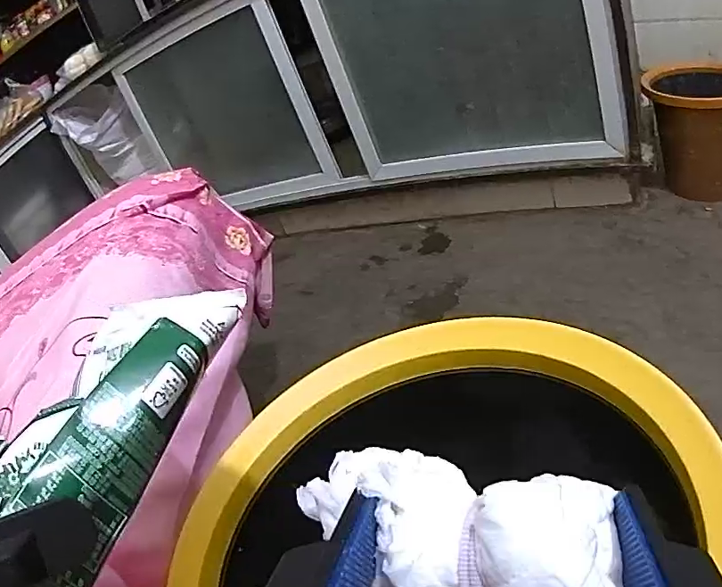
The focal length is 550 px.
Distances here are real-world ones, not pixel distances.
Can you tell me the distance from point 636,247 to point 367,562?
1.06 meters

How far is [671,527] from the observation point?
0.625ft

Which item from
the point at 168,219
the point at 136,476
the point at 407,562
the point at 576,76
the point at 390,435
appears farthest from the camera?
the point at 576,76

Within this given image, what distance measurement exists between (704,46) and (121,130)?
180.0 centimetres

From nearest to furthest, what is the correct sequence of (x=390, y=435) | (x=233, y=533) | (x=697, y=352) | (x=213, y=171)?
(x=233, y=533), (x=390, y=435), (x=697, y=352), (x=213, y=171)

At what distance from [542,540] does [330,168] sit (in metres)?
1.36

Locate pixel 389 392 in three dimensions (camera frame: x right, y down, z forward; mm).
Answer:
(15, 56, 308)

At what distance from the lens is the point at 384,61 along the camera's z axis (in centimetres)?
111.6

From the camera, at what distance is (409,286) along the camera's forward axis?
1197mm

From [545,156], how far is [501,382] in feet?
3.07

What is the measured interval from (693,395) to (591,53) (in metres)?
0.67

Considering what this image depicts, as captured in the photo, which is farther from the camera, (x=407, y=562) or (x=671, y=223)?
(x=671, y=223)

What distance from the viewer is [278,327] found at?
128.8 centimetres

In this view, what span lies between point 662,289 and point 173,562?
36.33 inches

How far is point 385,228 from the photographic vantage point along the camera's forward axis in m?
1.43

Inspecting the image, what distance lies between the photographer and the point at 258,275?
2.738 feet

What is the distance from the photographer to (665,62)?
1.32 metres

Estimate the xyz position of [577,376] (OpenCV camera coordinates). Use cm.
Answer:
(10.3, 3.9, 24.6)

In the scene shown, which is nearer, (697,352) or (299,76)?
(697,352)

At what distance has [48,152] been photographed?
1707 mm

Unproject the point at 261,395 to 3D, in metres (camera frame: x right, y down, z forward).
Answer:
(-0.213, 0.206, 1.128)

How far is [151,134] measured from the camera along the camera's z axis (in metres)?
1.56

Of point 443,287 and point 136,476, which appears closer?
point 136,476
